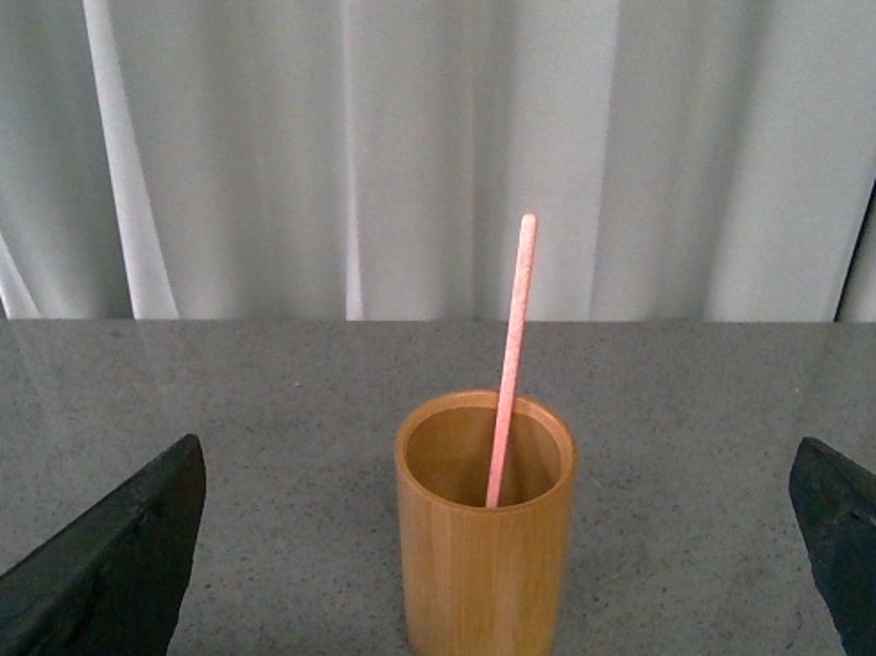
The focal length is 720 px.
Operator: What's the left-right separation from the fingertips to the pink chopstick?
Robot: 3.9 cm right
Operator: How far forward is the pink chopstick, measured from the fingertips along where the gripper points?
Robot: 23.3 cm
